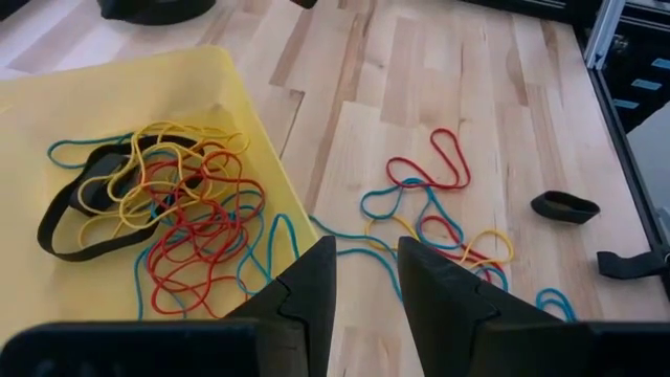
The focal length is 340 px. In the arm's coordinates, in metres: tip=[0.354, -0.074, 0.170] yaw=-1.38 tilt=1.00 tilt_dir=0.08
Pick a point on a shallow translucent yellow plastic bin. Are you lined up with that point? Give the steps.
Shallow translucent yellow plastic bin: at (98, 101)
Going straight down, the gripper lands at: (314, 355)
Offset right in the picture ≈ -0.209 m
Offset up in the picture ≈ 0.197 m
Picture right, in the arm's axes = (cos(yaw), sin(yaw)) = (cos(-1.38), sin(-1.38)) = (0.190, -0.982)
Picture up, in the arm's axes = (-sin(yaw), cos(yaw)) = (0.982, 0.190)
Move = offset right * picture right + offset up * picture up = -0.209 * (0.190, -0.982) + 0.197 * (0.982, 0.190) = (0.154, 0.243) m
Goal = tip + move = (0.354, -0.074) + (0.154, 0.243) = (0.508, 0.169) m
Distance to move = sqrt(0.154^2 + 0.243^2) = 0.288 m
Lined up (within 0.02 m)? 0.288 >= 0.02, so no
